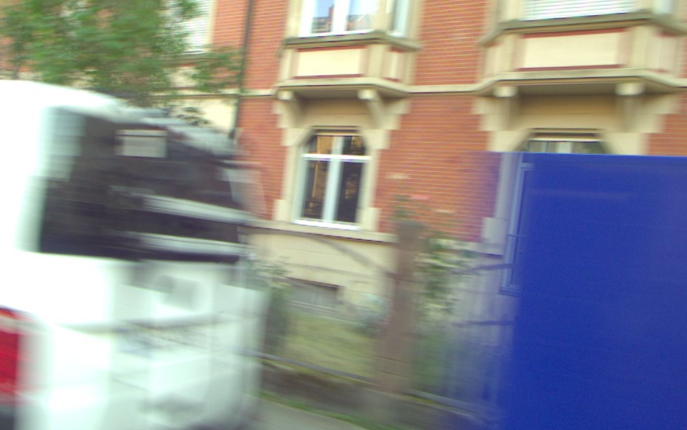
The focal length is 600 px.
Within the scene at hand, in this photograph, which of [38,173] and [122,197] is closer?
[38,173]

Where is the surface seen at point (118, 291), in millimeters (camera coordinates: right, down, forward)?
(-883, 288, 2274)

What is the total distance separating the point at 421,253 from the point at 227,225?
2746 millimetres

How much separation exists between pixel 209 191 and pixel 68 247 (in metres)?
1.11

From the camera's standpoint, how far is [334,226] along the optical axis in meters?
12.5

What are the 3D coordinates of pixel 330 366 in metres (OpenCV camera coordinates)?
(-0.15, 1.63, 6.67)

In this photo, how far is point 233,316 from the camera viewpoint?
2950 millimetres

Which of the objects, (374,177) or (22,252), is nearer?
(22,252)

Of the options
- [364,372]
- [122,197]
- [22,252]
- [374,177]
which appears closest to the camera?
[22,252]

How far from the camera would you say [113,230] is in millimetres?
2284

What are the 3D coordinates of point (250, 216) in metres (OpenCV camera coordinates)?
(-0.48, 0.01, 3.06)

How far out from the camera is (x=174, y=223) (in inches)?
97.8

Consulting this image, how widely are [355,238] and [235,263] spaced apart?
29.6ft

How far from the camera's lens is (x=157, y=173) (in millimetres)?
2433

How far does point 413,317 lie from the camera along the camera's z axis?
16.8 ft

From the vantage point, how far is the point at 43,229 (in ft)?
6.62

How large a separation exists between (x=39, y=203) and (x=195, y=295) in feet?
2.85

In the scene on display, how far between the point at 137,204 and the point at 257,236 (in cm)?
111

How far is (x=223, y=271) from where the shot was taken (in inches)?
116

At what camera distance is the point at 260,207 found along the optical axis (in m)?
2.86

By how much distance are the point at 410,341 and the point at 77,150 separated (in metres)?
3.50

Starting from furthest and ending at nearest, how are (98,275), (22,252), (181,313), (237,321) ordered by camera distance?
1. (237,321)
2. (181,313)
3. (98,275)
4. (22,252)

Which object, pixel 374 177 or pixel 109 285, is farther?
pixel 374 177
